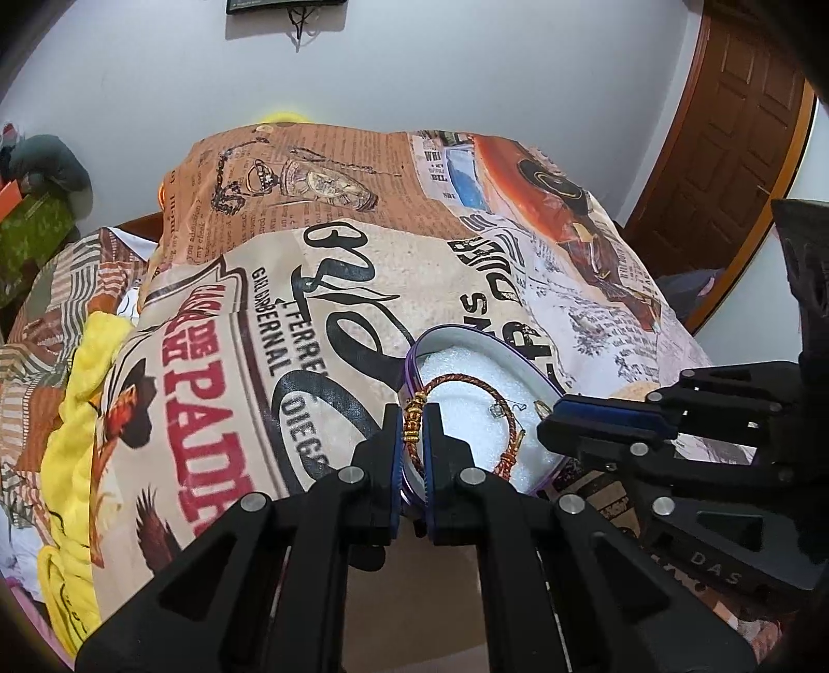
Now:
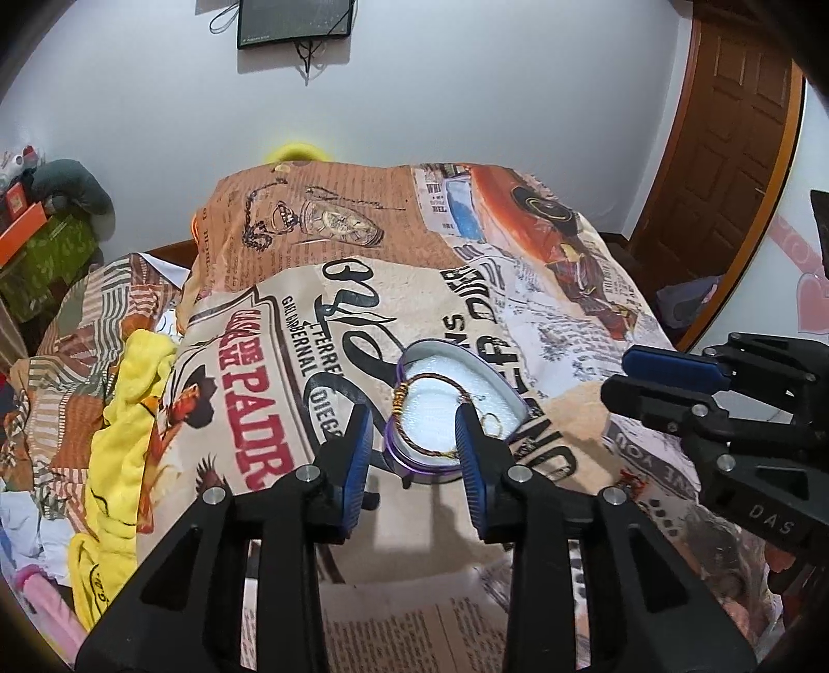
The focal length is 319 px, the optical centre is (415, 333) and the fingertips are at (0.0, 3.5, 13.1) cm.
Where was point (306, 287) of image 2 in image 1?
[282, 256]
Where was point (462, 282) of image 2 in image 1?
[477, 255]
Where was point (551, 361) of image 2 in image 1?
[589, 355]
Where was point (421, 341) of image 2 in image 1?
[439, 328]
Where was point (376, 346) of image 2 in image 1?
[373, 332]
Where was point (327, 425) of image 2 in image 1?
[306, 447]
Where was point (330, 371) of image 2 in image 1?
[309, 369]
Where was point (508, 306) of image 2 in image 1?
[529, 286]
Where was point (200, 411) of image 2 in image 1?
[136, 425]
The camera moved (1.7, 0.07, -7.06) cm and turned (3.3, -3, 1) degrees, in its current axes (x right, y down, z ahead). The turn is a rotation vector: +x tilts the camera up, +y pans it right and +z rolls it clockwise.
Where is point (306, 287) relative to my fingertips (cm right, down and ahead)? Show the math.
Match in image 1: (282, 256)
Lens distortion: small
Corrected for the turn = (282, 256) rotated by (-3.3, 3, -1) degrees = (302, 279)
Shift in y = 279 − 287 = -8 px, too small to triangulate
Depth by eye ≈ 33.9 cm
Right of the camera ≈ -12.2 cm
Down from the camera ≈ -5.2 cm
From the fingertips = (right, down, depth) − fingertips = (-12.2, -5.2, 33.9) − (0.0, 3.5, 13.1) = (-12.2, -8.7, 20.8) cm
Between the fingers? no
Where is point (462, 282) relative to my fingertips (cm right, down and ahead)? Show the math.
Match in image 1: (477, 255)
Lens distortion: small
Corrected for the turn = (477, 255) rotated by (-3.3, 3, -1) degrees = (492, 272)
Shift in x = 492 − 462 = 30 px
Pixels from centre = 492 − 415 = 77 px
Depth = (focal length × move right − pixels from centre × move ahead) ÷ shift = (319 × 1.7 − 77 × (-7.06)) ÷ 30 = (542.3 − (-543.62)) ÷ 30 = 1085.92 ÷ 30 = 36.2 cm
Right of the camera = (x − centre x) × depth ÷ focal length = (462 − 415) × 36.2 ÷ 319 = 5.3 cm
Down from the camera = (y − centre y) × depth ÷ focal length = (282 − 333) × 36.2 ÷ 319 = -5.8 cm
From the fingertips = (right, down, depth) − fingertips = (5.3, -5.8, 36.2) − (0.0, 3.5, 13.1) = (5.3, -9.3, 23.1) cm
Between the fingers? no
